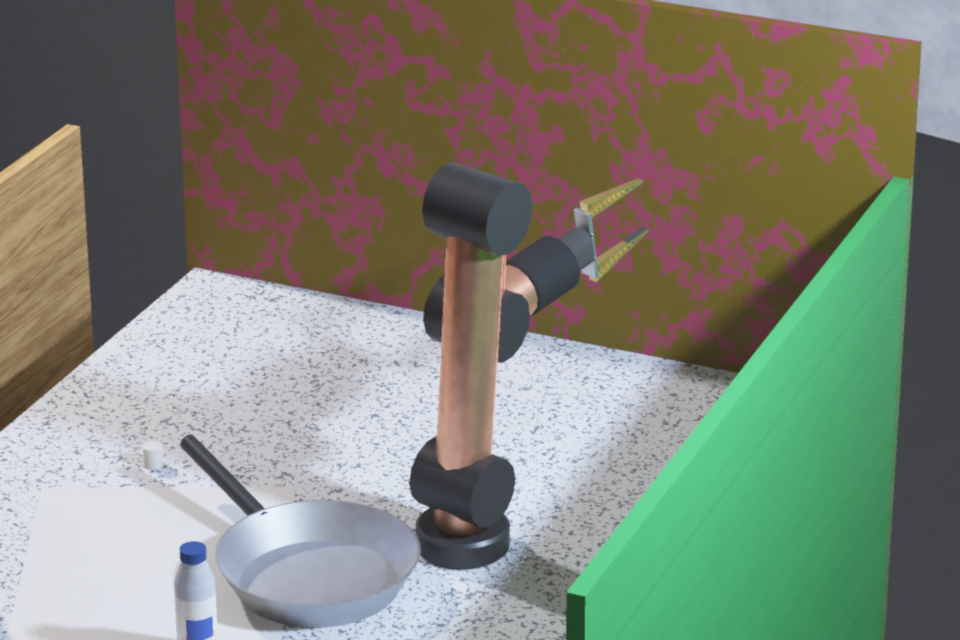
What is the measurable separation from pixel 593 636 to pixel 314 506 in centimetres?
74.3

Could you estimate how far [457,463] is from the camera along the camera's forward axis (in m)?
3.82

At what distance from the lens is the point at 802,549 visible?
393.0 centimetres

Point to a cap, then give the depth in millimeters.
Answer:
[152, 455], 4066 millimeters

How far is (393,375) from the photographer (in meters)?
4.30

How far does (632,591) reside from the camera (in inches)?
131.37

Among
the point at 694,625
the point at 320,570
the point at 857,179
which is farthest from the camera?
the point at 857,179

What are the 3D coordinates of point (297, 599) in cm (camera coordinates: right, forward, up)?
(-21.2, 379.2, -32.4)

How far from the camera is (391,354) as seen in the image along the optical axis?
4.36 m

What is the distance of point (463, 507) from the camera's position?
12.526 feet

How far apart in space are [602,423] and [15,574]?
0.80 metres

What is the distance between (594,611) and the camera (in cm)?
323.4

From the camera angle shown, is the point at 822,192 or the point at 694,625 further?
the point at 822,192

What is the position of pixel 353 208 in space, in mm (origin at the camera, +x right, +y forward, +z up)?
(-172, 4444, 152)

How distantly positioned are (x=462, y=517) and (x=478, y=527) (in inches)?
1.42

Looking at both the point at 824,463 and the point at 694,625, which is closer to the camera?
the point at 694,625

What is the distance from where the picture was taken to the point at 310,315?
4.46 meters

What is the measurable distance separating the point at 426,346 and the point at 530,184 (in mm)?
263
